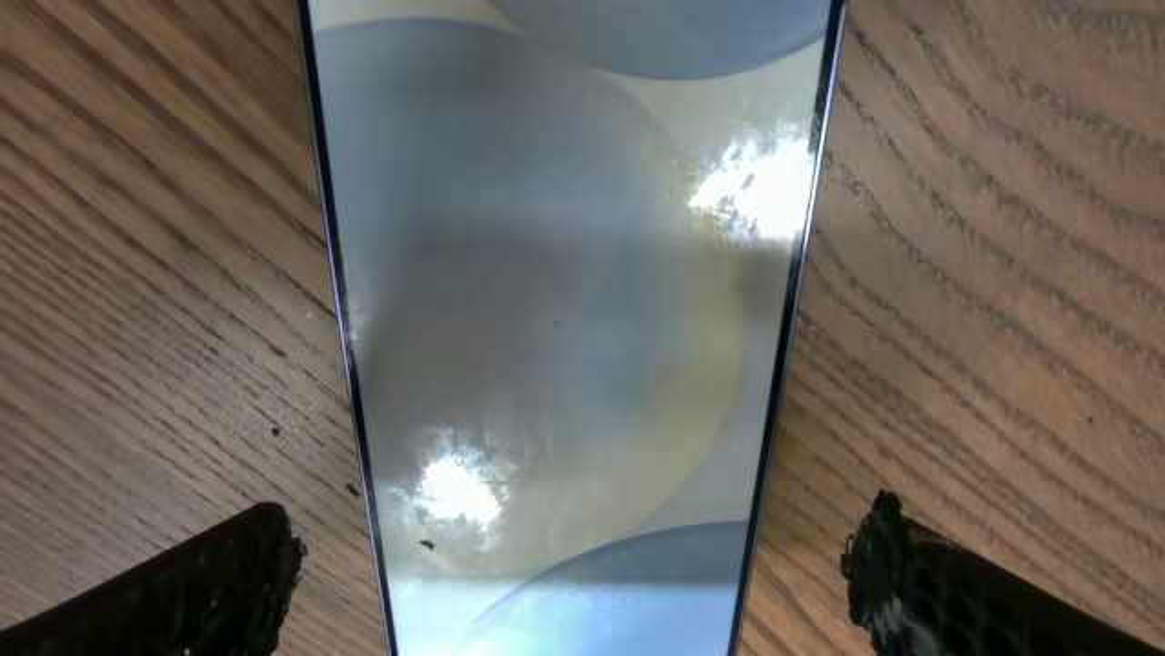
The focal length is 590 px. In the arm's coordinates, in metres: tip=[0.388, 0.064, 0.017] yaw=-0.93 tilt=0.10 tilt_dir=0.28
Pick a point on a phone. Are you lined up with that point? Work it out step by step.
Phone: at (572, 144)
Going straight down, the gripper lands at: (576, 483)
Error right in the image ≈ -0.001 m
Error up in the image ≈ 0.061 m
Image right, in the arm's axes = (cos(yaw), sin(yaw)) = (cos(-0.93), sin(-0.93)) = (0.598, -0.802)
Image up, in the arm's axes = (-sin(yaw), cos(yaw)) = (0.802, 0.598)
Move = error right * image right + error up * image up = -0.001 * (0.598, -0.802) + 0.061 * (0.802, 0.598) = (0.048, 0.037) m
New position = tip + move = (0.388, 0.064) + (0.048, 0.037) = (0.436, 0.101) m
Distance to move = sqrt(0.048^2 + 0.037^2) = 0.061 m
Lined up (within 0.02 m)? 0.061 >= 0.02, so no
